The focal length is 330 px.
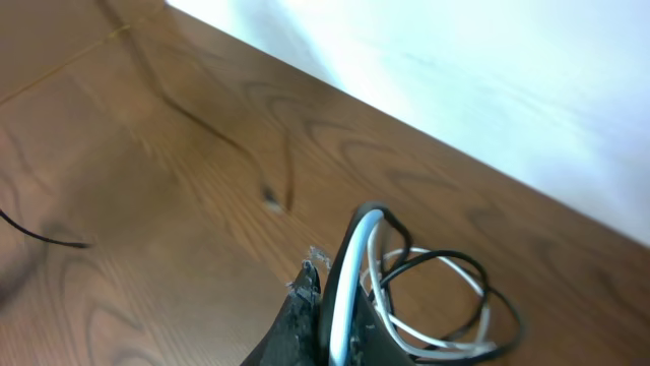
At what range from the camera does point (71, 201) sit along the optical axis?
629 mm

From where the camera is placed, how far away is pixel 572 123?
38.7cm

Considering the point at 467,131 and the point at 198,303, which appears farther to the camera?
the point at 467,131

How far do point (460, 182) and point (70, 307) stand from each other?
643 millimetres

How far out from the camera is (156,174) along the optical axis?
2.077ft

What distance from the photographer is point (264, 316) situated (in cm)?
45.6

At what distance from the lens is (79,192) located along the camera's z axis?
63.9 cm

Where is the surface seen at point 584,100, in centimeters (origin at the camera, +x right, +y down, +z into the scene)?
(28.9, -9.0, 35.9)

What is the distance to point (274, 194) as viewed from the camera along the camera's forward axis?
563mm

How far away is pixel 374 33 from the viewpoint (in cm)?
50.6

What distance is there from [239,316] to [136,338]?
15.3cm

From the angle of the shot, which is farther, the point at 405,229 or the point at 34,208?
the point at 34,208

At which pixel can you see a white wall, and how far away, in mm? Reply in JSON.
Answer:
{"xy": [488, 70], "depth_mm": 417}

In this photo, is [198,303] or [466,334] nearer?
[466,334]

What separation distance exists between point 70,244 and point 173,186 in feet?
0.654

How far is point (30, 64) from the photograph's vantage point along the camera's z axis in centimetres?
86.0

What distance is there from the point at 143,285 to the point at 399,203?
0.419 metres

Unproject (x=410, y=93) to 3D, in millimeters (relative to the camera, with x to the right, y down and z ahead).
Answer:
(146, -145, 541)
